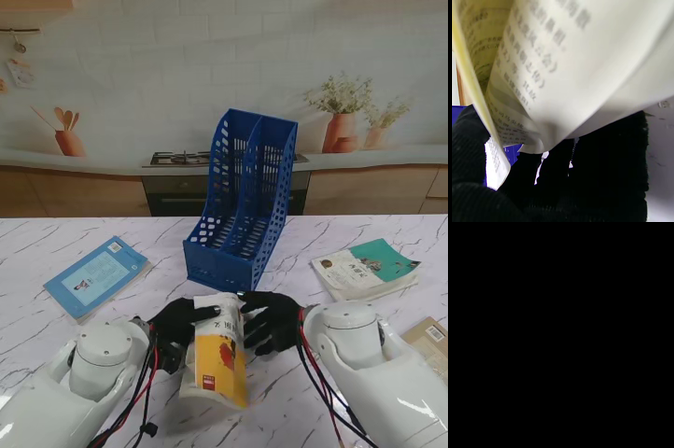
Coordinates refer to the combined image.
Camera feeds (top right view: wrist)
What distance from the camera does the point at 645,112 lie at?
105mm

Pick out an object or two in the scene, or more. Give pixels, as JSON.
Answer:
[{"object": "book", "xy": [598, 62]}]

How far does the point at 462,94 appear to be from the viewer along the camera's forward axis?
73.1cm

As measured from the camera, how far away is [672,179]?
9.4cm

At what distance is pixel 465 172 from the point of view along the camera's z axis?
0.182 feet

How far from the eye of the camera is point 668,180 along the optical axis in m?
0.095

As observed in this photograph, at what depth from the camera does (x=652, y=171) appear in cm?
10.2

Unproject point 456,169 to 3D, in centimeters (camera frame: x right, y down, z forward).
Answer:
(-3.7, 2.1, 5.4)

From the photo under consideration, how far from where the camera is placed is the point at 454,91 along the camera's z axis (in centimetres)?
71.7

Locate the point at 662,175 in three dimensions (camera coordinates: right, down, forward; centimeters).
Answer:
(5.4, 3.5, 9.7)

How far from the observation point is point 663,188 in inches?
3.81
